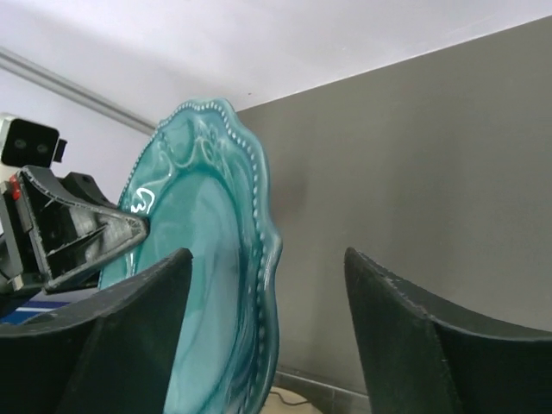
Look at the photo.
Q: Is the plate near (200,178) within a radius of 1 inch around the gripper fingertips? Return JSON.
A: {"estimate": false}
